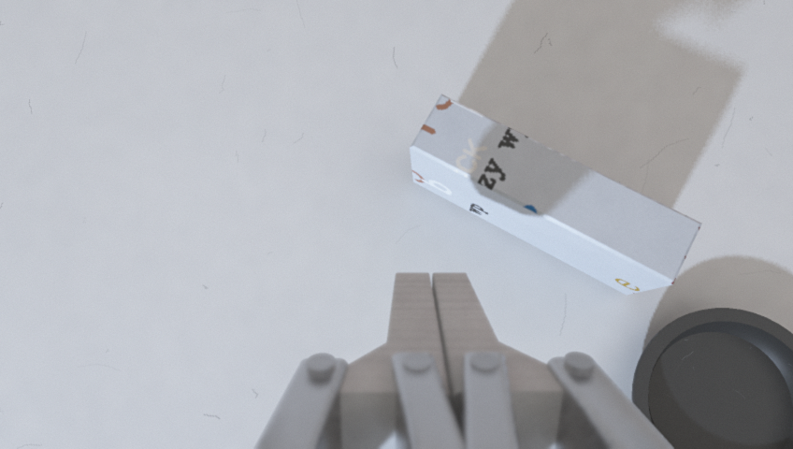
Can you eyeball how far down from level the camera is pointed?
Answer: 77 deg
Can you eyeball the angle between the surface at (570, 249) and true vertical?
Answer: 0 deg
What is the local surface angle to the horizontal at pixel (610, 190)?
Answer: 0 deg
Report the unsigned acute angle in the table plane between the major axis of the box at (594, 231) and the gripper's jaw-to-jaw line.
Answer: 30 deg
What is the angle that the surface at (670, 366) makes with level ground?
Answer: 0 deg
